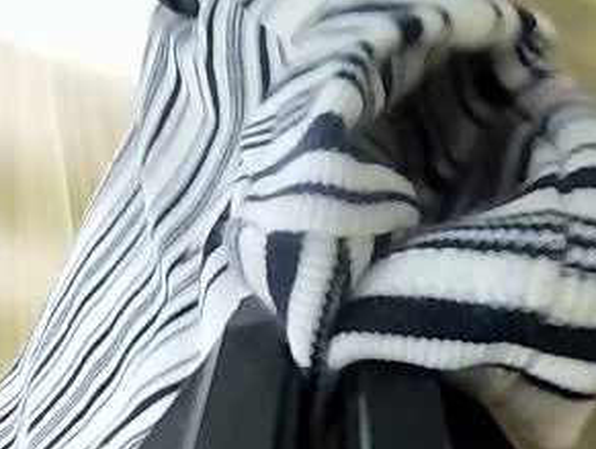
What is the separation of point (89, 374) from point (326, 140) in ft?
0.614

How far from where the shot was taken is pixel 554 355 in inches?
2.60

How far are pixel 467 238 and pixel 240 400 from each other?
0.101 ft

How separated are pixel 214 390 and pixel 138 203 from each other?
18.6cm

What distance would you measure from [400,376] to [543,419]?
20 millimetres

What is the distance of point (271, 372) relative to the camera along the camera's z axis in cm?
6.4

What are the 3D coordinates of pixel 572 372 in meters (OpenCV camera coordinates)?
(0.031, 0.017, 0.067)

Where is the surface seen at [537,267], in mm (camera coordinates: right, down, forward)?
(26, 5, 66)

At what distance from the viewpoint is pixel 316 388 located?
0.066 meters

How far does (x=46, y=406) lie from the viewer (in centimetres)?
26.4

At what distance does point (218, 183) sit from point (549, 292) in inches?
5.75

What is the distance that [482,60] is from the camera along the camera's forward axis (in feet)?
0.327

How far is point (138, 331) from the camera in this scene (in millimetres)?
209

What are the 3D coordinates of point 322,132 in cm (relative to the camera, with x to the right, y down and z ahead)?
(0.3, -1.2, 8.0)

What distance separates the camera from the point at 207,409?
0.205 ft

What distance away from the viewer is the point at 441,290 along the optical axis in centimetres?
6.6

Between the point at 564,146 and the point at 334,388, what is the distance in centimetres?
4.9

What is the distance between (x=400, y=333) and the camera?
0.065 metres
